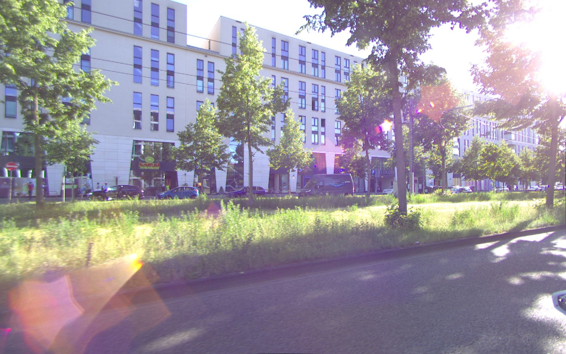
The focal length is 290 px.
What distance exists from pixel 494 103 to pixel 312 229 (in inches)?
425

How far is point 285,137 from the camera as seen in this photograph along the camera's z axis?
32471 millimetres

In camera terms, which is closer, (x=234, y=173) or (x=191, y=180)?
(x=191, y=180)

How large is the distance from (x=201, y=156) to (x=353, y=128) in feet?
47.7

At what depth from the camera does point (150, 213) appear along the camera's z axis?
12.5 metres

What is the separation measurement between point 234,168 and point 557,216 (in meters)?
37.7

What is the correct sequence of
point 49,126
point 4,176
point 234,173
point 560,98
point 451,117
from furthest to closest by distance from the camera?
point 234,173, point 4,176, point 451,117, point 49,126, point 560,98

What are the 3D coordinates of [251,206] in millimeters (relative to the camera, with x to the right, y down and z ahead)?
(-1757, 1392, 15144)

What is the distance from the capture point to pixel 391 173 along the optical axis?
6124cm

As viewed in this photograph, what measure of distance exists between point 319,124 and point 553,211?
4174 centimetres

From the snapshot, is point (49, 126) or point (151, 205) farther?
point (49, 126)

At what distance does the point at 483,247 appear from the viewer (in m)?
6.96

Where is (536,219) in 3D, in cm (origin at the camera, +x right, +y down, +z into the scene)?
(861, 132, 992)

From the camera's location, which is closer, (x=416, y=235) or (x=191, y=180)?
(x=416, y=235)

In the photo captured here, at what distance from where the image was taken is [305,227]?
771 centimetres

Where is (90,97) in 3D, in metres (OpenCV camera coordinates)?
(-9.55, -3.86, 14.26)

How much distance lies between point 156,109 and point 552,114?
41.9 metres

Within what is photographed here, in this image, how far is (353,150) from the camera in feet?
125

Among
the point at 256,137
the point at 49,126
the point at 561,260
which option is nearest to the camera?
the point at 561,260

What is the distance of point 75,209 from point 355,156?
102ft

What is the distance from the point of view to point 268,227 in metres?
6.87

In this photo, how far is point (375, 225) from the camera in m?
7.89

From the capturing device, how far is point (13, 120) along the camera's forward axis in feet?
102
